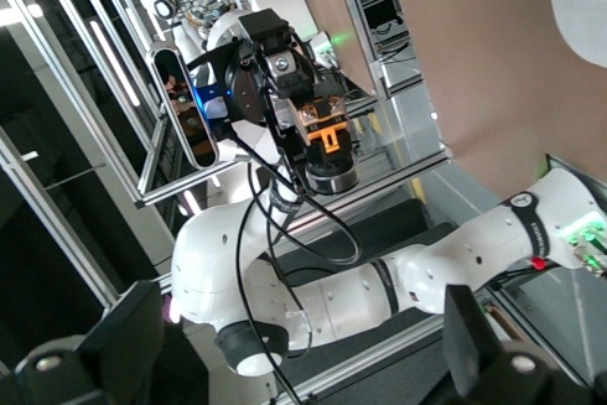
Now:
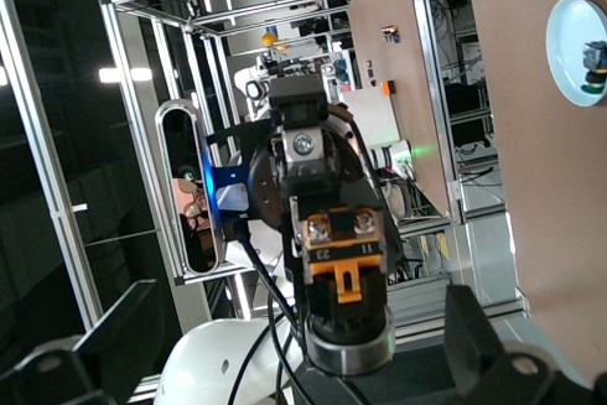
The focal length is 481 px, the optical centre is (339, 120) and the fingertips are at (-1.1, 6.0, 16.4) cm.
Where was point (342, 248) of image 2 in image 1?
[324, 122]
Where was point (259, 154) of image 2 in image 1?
[235, 73]
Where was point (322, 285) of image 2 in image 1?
[316, 145]
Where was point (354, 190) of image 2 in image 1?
[322, 87]
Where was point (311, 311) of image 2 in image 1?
[309, 162]
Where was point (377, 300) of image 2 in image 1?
[347, 148]
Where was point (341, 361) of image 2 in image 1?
[331, 185]
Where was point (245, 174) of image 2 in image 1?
[224, 89]
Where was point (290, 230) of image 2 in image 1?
[274, 121]
